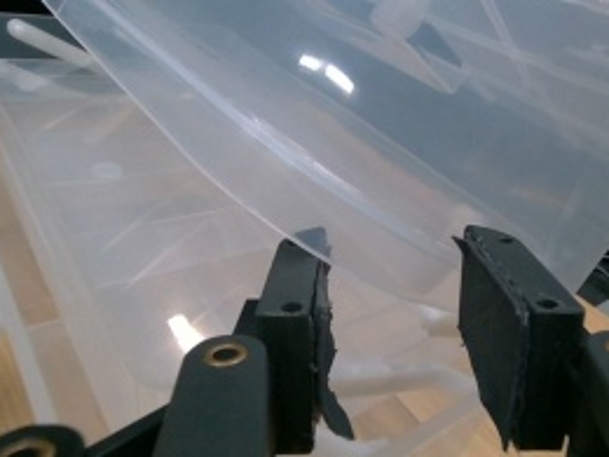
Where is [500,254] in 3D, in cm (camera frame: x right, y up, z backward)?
(3.5, -0.5, -8.8)

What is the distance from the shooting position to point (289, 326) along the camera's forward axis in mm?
74

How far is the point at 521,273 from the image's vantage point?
8.1cm

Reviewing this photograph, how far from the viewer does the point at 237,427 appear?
0.185 feet

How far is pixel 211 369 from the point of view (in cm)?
6.6

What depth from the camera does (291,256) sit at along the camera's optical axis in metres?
0.093

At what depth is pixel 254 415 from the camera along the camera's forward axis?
58mm

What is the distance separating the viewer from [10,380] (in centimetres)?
27.5

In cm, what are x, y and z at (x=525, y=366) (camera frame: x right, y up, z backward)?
(3.2, -2.0, -7.2)

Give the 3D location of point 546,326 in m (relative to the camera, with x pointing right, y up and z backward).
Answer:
(0.035, -0.014, -0.070)

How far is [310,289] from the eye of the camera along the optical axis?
0.082 meters

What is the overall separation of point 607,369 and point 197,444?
0.167ft

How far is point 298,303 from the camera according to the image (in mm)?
77
